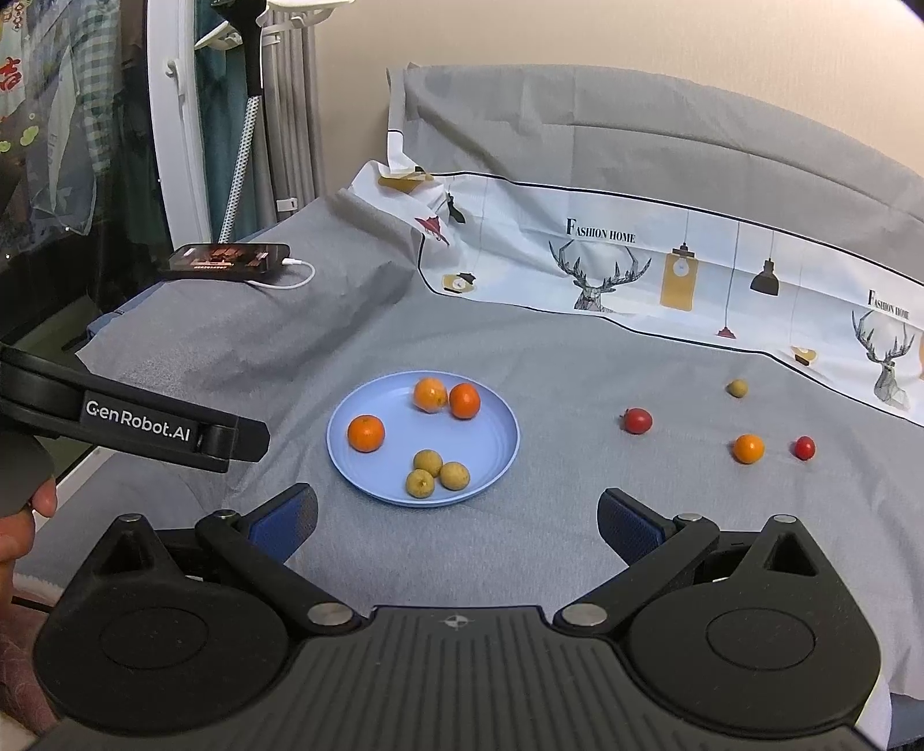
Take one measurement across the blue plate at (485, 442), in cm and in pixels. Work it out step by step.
Physical size: about 19.6 cm
Edge pixels: (327, 439), (519, 439)
Size in the image = 519 - 327 = 192 px
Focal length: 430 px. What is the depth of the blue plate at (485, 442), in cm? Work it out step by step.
Distance = focal length * physical size / size in the image = 430 * 19.6 / 192 = 43.9 cm
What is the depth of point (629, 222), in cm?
67.1
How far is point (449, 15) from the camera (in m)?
0.71
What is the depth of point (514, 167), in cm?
69.6
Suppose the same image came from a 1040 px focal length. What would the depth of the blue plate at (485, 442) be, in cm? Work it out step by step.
Distance = focal length * physical size / size in the image = 1040 * 19.6 / 192 = 106.2 cm
